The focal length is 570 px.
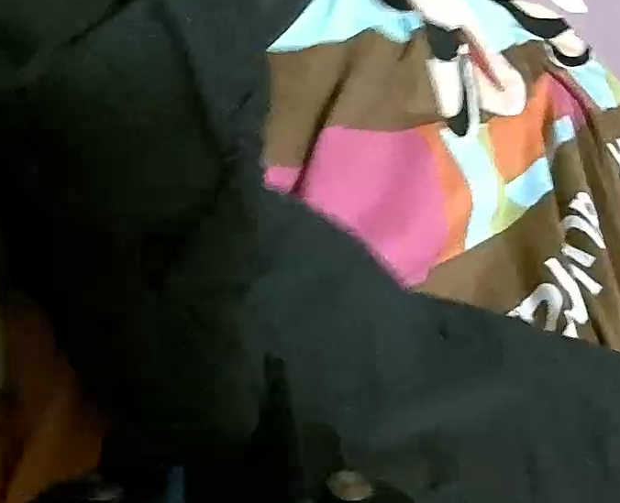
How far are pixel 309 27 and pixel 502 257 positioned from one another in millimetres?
202

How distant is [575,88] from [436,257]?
20.06 inches

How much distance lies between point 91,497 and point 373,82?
0.877 ft

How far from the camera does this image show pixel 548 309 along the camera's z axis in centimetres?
35.9

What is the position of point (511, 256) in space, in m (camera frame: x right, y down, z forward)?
(0.143, 0.005, 0.381)

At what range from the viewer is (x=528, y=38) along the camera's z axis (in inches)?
26.29

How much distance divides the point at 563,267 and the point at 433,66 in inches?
6.95

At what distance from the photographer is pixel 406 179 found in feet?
0.964

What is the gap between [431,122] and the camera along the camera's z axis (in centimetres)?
33.2

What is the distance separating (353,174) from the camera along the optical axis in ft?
0.865

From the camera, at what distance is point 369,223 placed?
262 mm

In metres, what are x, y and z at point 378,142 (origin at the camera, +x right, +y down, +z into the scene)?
(0.036, -0.055, 0.285)

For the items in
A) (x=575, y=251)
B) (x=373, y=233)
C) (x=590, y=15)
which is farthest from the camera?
(x=590, y=15)

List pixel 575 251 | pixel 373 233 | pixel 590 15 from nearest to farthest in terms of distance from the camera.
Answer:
1. pixel 373 233
2. pixel 575 251
3. pixel 590 15

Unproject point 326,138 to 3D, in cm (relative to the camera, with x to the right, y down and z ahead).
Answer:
(0.8, -5.2, 25.7)

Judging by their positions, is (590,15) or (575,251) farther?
(590,15)

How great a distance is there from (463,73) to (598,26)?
79.7 centimetres

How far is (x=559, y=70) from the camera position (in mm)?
678

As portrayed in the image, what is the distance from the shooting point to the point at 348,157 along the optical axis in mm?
265

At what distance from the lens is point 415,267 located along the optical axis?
0.282m

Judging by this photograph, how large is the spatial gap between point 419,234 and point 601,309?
0.207 meters
